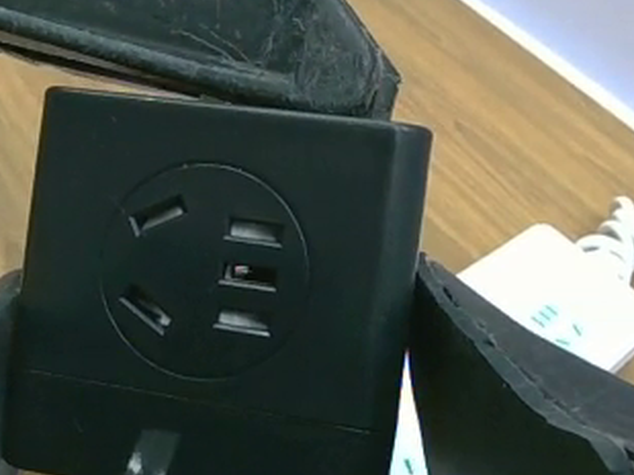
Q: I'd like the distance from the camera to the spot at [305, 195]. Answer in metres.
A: Somewhere near 0.120 metres.
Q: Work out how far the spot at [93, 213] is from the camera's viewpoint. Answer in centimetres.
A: Roughly 12.0 centimetres from the viewpoint.
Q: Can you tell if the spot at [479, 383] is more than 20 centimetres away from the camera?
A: No.
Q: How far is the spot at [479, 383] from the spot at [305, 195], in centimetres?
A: ~3.6 centimetres
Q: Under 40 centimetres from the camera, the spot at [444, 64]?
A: No.
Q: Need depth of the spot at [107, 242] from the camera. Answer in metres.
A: 0.120 metres.
